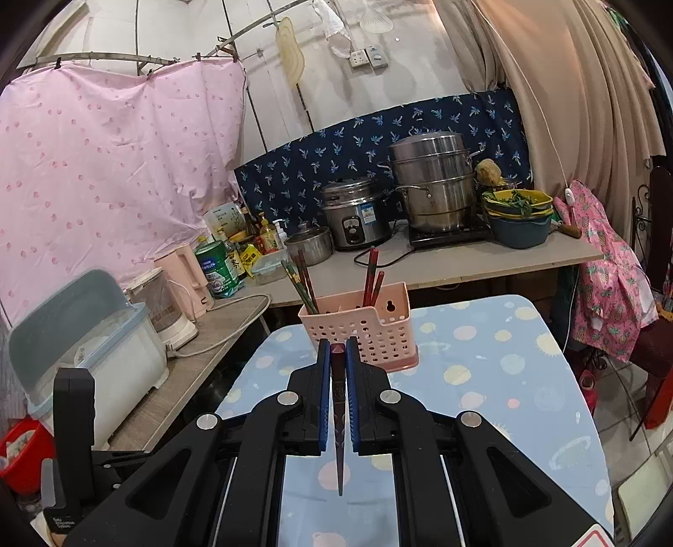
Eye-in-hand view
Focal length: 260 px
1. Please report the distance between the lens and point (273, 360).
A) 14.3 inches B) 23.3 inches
B
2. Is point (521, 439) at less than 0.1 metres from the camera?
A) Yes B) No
B
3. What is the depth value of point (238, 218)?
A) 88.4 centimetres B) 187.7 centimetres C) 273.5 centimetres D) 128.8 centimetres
D
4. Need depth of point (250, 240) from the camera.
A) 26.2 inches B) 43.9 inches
B
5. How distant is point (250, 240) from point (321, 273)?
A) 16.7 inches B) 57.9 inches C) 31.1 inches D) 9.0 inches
A
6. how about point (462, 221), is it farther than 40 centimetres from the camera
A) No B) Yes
B
